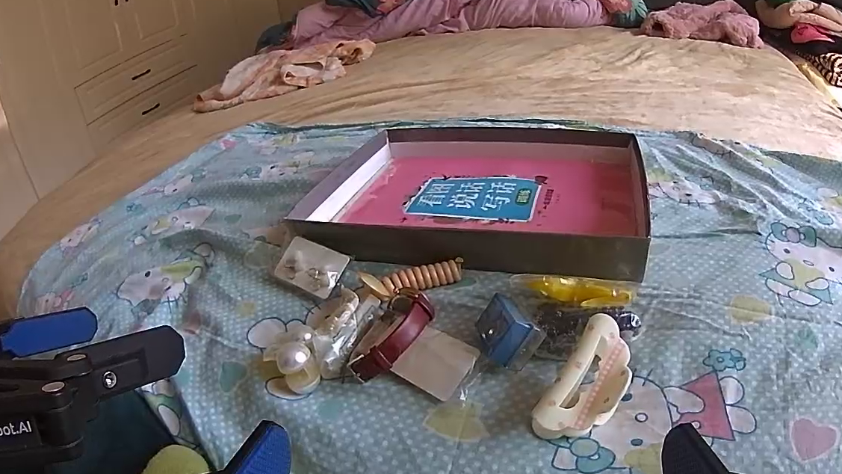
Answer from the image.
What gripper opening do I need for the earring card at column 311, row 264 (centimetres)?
4.1 centimetres
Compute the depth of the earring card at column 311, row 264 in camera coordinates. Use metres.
0.361 metres
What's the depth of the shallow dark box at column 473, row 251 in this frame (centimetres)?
34.5 centimetres
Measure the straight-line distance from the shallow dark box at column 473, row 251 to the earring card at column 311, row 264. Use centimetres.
13.5 centimetres
